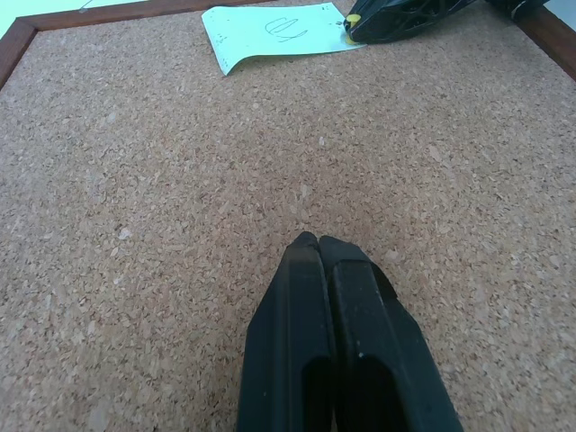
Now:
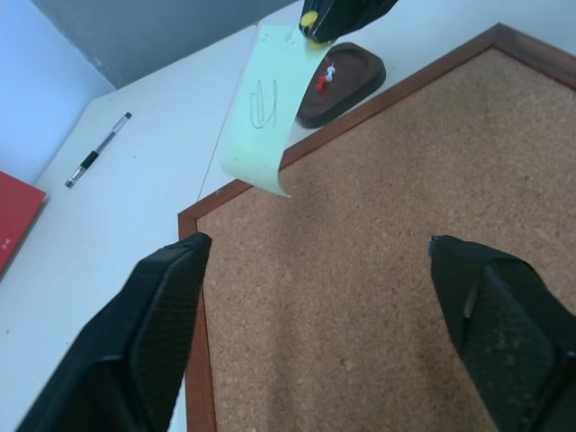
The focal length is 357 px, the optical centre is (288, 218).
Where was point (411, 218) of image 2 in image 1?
[297, 98]
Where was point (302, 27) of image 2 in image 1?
moved
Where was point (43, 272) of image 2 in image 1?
out of view
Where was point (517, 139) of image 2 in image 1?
[453, 60]
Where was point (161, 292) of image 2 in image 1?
on the gripper
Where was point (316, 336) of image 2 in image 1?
[104, 190]
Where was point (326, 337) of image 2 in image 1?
[115, 194]
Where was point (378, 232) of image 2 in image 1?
[250, 101]
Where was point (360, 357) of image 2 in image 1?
[145, 229]
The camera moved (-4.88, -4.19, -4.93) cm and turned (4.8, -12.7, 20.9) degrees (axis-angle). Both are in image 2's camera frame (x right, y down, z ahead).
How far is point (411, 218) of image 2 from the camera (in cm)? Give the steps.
Match in image 1: (297, 98)
Lens distortion: small
Without the rotation = (297, 98) rotated by (-4.8, 12.7, -20.9) degrees = (337, 119)
Parallax in y = 119 - 218 = -99 px
Pixels from centre = 119 - 218 = -99 px
Depth = (focal length * move down - pixels from centre * move ahead) / parallax = (357 * (-4.19) - (-99) * (-4.93)) / (-99) = (-1495.83 - 488.07) / (-99) = -1983.9 / (-99) = 20.0 cm
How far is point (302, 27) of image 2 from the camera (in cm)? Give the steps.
Match in image 1: it moved, so can't triangulate
Depth by eye: about 13.3 cm
